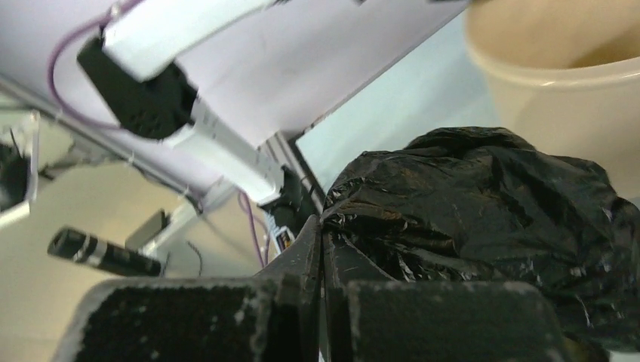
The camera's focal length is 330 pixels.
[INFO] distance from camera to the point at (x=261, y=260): 682 millimeters
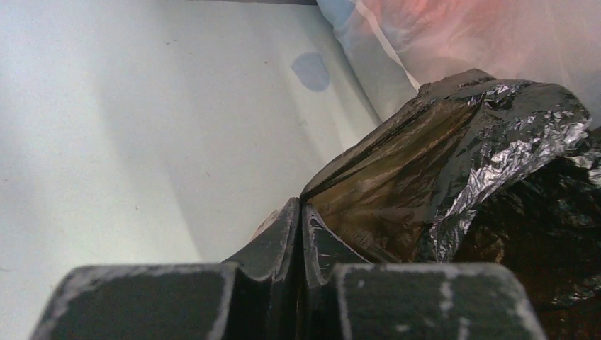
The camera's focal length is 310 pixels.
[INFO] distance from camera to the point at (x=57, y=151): 265 millimeters
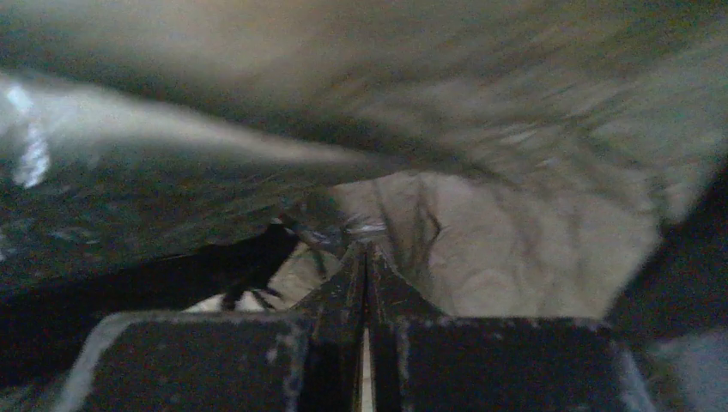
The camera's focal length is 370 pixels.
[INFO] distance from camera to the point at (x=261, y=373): 31 millimeters
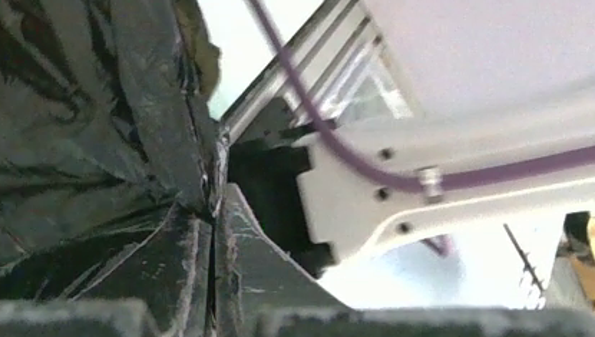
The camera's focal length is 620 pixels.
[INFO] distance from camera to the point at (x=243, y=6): 615 millimeters
